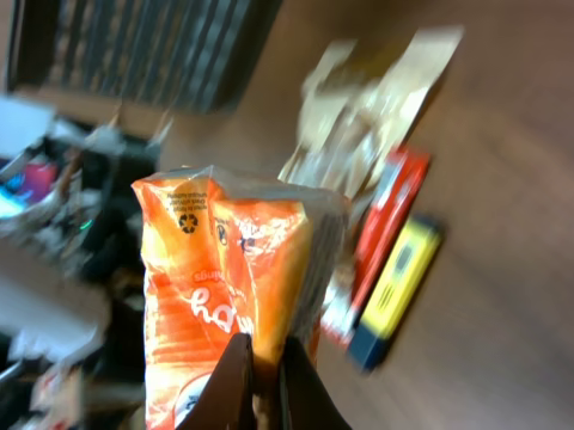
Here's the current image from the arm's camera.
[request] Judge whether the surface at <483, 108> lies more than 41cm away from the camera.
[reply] No.
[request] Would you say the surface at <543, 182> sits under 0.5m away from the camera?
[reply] Yes.
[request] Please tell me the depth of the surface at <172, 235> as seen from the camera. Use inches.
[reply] ~4.3in.
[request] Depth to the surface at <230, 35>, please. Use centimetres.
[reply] ~49.0cm.
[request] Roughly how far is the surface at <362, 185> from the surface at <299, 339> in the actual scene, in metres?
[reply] ~0.228m.
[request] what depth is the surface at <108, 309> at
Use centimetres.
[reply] ~39.7cm.
